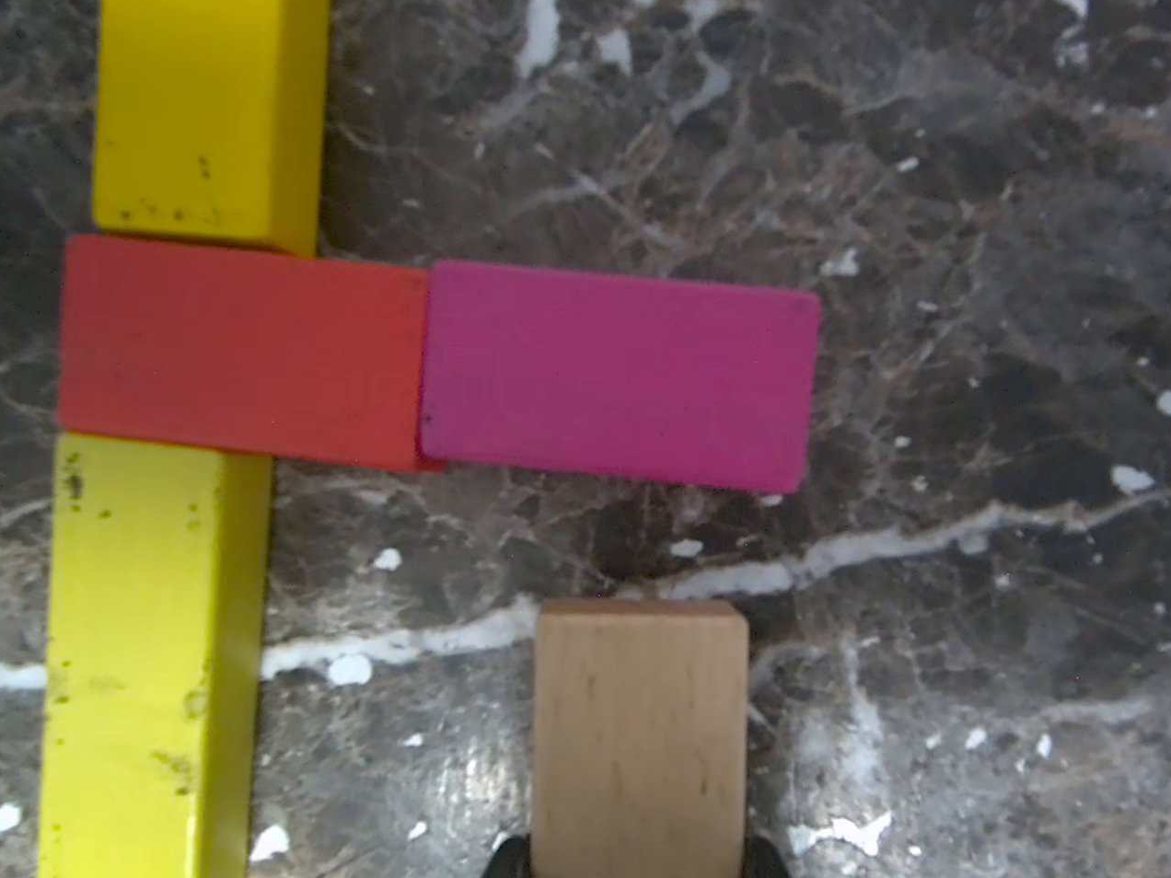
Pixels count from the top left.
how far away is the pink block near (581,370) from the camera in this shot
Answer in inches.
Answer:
It's roughly 3.8 inches from the lens.
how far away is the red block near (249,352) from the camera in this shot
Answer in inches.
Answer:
It's roughly 3.9 inches from the lens.
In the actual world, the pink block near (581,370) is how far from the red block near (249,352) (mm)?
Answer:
It's about 53 millimeters.
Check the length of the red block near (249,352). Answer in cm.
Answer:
close to 5.9 centimeters
